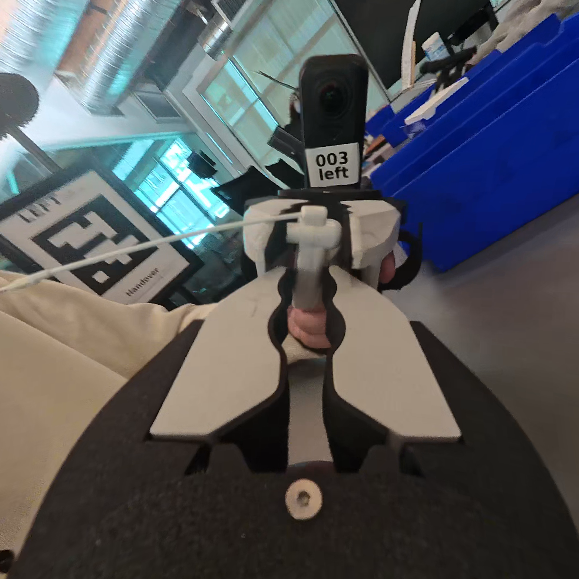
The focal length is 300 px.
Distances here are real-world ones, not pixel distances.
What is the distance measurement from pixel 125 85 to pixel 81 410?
4.10m

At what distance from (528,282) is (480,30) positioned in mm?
4157

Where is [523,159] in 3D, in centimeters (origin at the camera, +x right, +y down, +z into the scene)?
(19.8, -10.9, 23.9)

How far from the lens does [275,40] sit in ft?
14.48

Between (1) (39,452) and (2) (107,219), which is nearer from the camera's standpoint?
(1) (39,452)

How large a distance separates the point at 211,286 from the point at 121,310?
425.5 centimetres

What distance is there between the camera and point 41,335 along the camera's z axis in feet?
1.19

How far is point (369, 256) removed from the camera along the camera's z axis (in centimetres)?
10.8

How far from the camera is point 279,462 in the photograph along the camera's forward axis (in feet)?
0.76

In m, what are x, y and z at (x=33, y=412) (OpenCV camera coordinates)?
(-0.257, 0.125, 0.320)

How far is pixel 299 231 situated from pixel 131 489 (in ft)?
0.29

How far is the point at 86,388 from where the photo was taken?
1.158ft

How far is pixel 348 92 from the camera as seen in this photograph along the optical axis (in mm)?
191

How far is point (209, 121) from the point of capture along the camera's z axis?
5080 mm

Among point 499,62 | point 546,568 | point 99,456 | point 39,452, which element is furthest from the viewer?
point 499,62

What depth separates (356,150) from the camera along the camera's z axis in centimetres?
21.4

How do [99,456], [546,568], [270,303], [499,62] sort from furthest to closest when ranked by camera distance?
[499,62] > [270,303] > [99,456] > [546,568]

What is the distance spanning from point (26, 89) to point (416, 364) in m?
2.04

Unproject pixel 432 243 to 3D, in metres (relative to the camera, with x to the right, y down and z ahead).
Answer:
(0.142, -0.045, 0.286)

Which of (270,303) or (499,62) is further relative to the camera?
(499,62)

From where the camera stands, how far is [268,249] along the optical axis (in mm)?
111

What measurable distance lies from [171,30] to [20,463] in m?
5.06

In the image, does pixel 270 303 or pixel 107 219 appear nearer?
pixel 270 303
